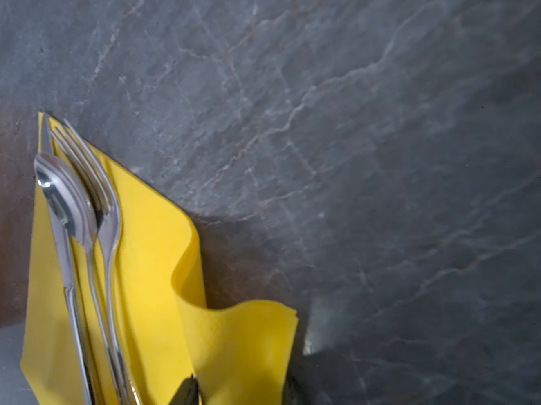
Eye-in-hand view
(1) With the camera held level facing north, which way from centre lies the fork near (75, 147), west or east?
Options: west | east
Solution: west
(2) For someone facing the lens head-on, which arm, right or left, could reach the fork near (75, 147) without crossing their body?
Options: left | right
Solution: right
